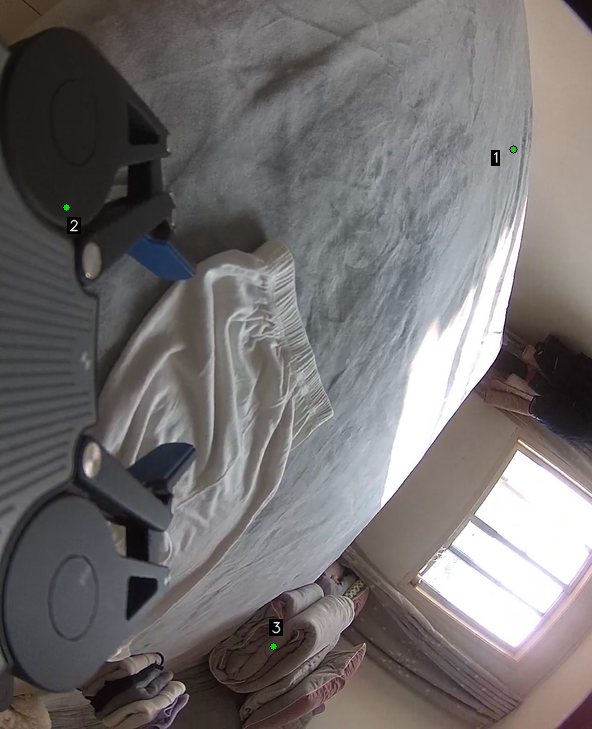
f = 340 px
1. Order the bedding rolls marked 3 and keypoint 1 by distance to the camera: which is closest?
keypoint 1
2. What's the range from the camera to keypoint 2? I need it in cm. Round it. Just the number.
5
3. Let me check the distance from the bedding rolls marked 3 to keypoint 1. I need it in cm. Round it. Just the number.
161
